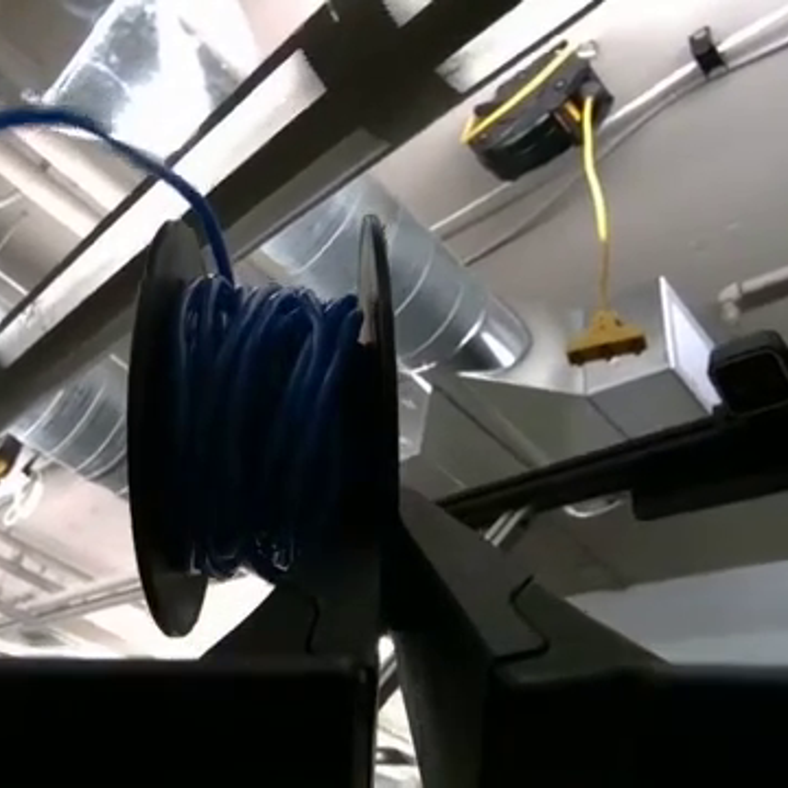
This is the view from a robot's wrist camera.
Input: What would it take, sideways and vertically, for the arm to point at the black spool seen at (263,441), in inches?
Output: left 0.7, then up 0.4
